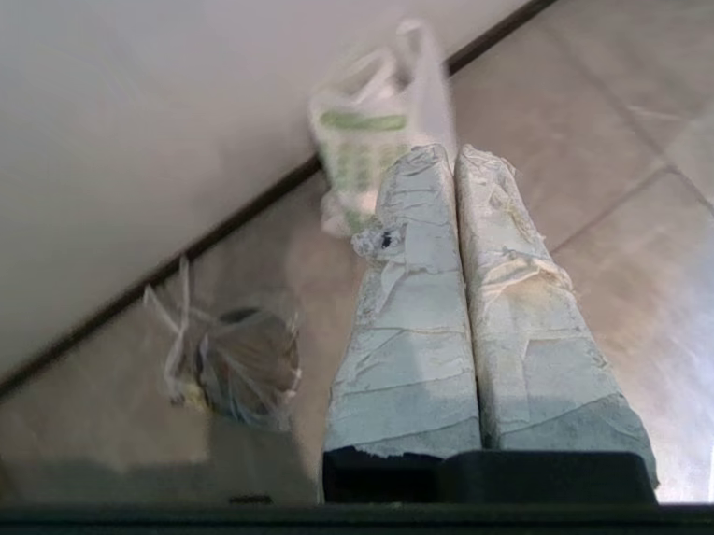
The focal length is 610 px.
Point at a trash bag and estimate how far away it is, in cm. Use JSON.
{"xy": [367, 133], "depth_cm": 90.0}
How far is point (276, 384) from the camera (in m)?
0.921
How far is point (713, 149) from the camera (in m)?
1.029
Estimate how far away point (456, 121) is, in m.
1.093
